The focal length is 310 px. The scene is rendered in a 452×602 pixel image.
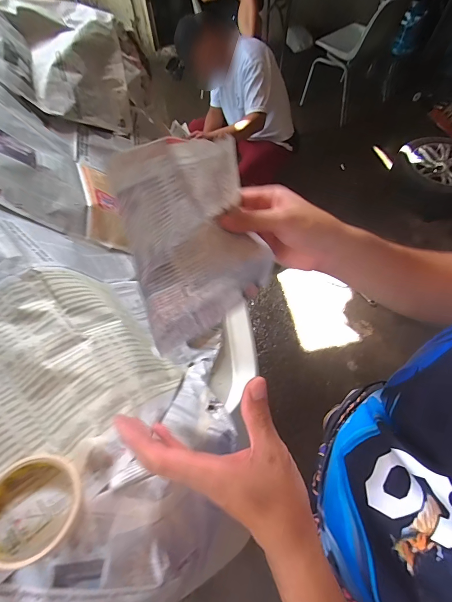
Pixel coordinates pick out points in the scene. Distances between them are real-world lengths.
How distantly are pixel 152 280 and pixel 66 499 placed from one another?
9.41 inches

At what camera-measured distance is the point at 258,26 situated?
209.5cm

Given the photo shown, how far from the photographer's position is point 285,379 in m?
1.373

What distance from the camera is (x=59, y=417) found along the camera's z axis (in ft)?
1.181

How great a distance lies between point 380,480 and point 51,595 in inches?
12.91

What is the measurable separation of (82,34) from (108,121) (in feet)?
0.731

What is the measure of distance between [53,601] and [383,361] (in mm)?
1348

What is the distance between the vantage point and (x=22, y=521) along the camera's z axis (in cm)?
29.8

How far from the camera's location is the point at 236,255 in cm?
32.1

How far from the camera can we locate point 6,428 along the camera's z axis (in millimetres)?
350

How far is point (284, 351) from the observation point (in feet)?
4.759

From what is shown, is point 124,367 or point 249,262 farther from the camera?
point 124,367

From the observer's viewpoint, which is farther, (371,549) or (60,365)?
(60,365)

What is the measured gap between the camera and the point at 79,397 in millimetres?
370

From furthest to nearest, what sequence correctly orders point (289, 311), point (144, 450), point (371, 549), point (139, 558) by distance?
1. point (289, 311)
2. point (139, 558)
3. point (371, 549)
4. point (144, 450)

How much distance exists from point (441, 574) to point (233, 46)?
1694 millimetres

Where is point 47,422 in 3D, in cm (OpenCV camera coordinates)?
(-20.6, 14.0, 35.8)

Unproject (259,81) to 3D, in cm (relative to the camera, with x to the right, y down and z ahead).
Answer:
(14.6, -96.6, 136.5)

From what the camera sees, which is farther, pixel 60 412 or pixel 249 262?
pixel 60 412

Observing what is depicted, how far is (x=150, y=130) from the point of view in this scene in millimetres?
1067

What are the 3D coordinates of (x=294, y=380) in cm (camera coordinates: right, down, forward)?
(30.3, 35.3, 137.1)

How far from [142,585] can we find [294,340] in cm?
125.1

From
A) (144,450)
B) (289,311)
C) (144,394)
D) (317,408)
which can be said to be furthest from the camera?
(289,311)
